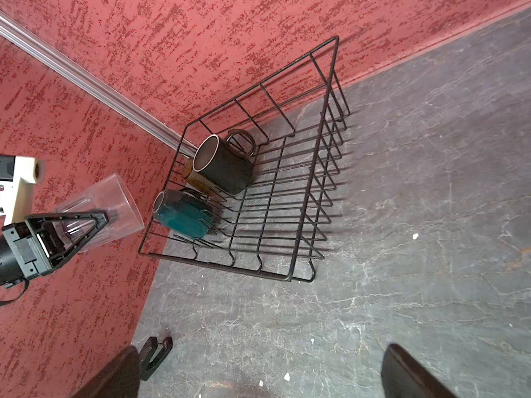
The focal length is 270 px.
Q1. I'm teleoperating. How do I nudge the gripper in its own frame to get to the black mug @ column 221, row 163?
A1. Left by 7.4 cm, then down by 6.2 cm, then forward by 43.3 cm.

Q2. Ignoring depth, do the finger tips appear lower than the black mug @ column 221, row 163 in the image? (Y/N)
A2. Y.

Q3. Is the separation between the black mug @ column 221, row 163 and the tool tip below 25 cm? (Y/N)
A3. N.

